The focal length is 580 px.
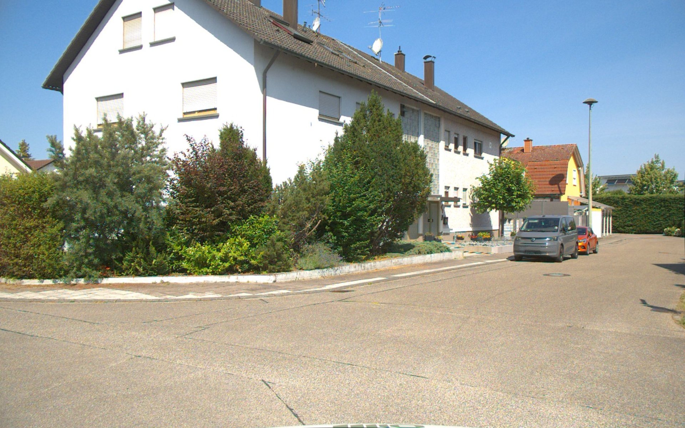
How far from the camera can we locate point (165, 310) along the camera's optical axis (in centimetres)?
999

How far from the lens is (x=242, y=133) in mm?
14689

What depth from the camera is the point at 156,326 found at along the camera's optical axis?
858 centimetres

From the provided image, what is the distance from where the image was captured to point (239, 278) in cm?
1366

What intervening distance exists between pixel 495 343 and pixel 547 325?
5.30ft

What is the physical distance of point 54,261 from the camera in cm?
1271

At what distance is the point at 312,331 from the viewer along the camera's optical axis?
7.91 metres

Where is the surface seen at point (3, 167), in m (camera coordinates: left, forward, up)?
(21.53, 36.02, 2.55)

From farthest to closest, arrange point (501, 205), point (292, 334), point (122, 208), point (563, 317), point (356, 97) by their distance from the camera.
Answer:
point (501, 205) > point (356, 97) > point (122, 208) > point (563, 317) > point (292, 334)

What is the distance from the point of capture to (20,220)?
12.4 metres

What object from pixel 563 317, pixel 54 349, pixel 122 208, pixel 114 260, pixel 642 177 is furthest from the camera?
pixel 642 177

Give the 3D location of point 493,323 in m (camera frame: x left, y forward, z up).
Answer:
(-2.16, 8.60, -1.61)

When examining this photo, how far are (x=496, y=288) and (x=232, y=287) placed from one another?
607 cm

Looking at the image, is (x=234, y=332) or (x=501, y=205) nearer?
(x=234, y=332)

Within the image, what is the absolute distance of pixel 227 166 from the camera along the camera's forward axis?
14.7 metres

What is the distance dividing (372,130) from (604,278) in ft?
26.9

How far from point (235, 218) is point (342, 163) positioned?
5.28m

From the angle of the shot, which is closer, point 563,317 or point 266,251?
point 563,317

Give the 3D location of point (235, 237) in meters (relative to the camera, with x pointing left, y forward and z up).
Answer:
(2.84, 14.51, -0.64)

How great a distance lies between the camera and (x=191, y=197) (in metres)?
14.3

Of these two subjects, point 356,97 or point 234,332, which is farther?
point 356,97

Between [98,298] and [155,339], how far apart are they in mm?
4409

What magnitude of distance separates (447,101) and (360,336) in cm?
2749
